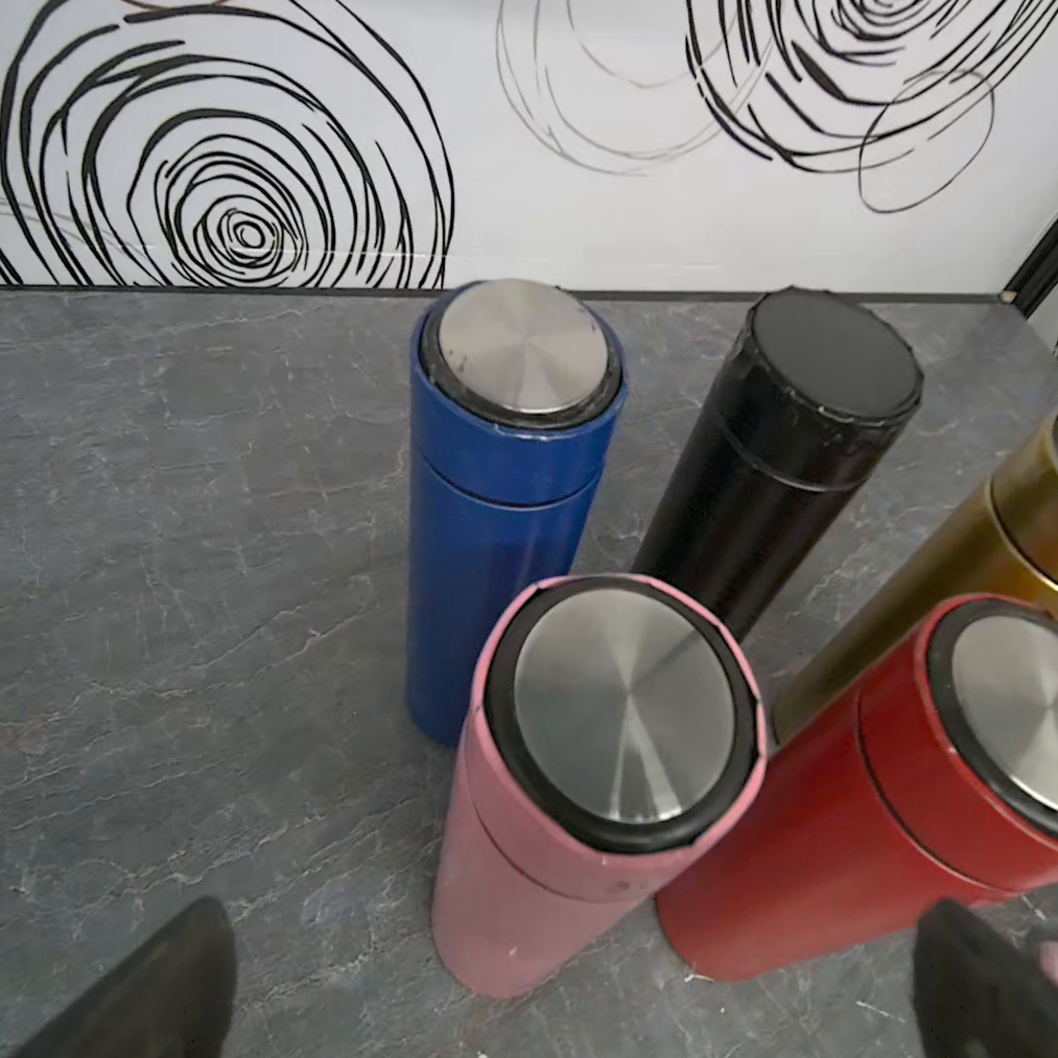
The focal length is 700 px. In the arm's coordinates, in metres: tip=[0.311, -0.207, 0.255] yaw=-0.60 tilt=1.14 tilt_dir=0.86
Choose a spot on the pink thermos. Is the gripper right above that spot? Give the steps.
Pink thermos: at (535, 869)
Spot straight below the gripper: (439, 1045)
Gap right in the image ≈ 0.003 m
Gap up in the image ≈ 0.019 m
Image right, in the arm's axes = (cos(yaw), sin(yaw)) = (cos(-0.60), sin(-0.60)) = (0.825, -0.565)
Image up, in the arm's axes = (-sin(yaw), cos(yaw)) = (0.565, 0.825)
Move = gap right · image right + gap up · image up = 0.003 · (0.825, -0.565) + 0.019 · (0.565, 0.825) = (0.013, 0.014) m
Target = tip + move = (0.311, -0.207) + (0.013, 0.014) = (0.324, -0.193) m
Distance to move = √(0.013² + 0.014²) = 0.019 m
Lined up (within 0.02 m)? 0.019 < 0.02, so yes
